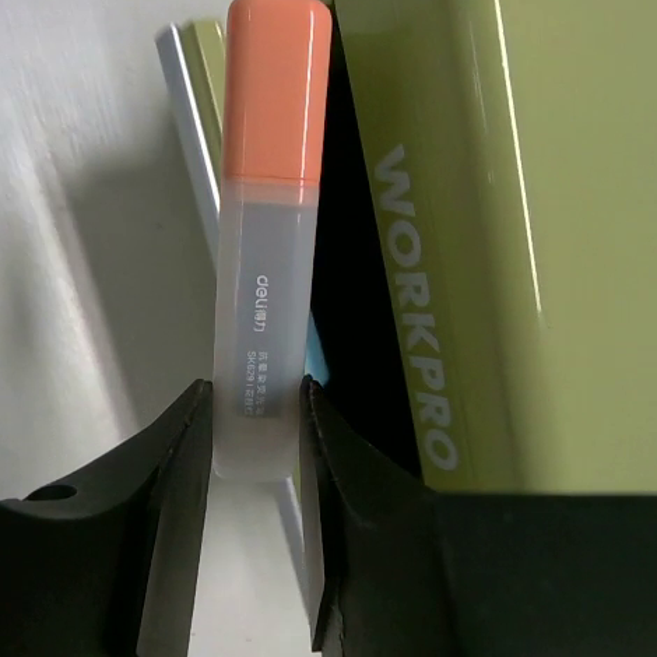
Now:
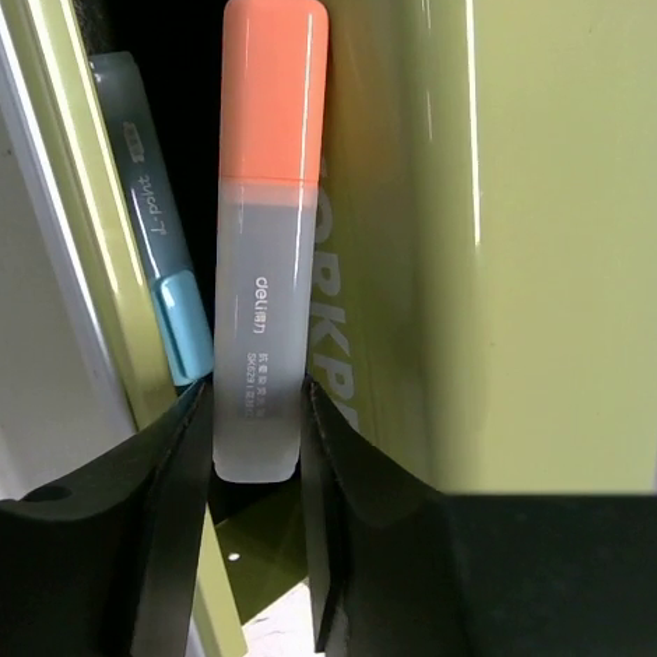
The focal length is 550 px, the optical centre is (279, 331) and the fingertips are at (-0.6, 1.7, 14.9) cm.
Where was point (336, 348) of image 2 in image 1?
[428, 348]
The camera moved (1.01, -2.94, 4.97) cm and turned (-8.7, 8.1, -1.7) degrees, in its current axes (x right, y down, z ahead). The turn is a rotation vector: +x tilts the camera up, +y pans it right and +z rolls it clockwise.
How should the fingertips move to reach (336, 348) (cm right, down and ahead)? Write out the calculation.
Match in image 1: (428, 348)
Lens distortion: small
Corrected for the turn = (428, 348) rotated by (8.7, -8.1, 1.7) degrees = (348, 268)
Parallax in y = 268 - 348 = -80 px
Pixels from centre = 268 - 331 = -63 px
Depth = (focal length × move down - pixels from centre × move ahead) / parallax = (550 × (-2.94) - (-63) × 4.97) / (-80) = (-1617 - (-313.11)) / (-80) = -1303.89 / (-80) = 16.3 cm
Right of the camera = (x - centre x) × depth / focal length = (336 - 279) × 16.3 / 550 = 1.7 cm
Down from the camera = (y - centre y) × depth / focal length = (348 - 331) × 16.3 / 550 = 0.5 cm
Offset = (right, down, depth) - fingertips = (1.7, 0.5, 16.3) - (-0.6, 1.7, 14.9) = (2.3, -1.2, 1.4) cm
Between the fingers? no
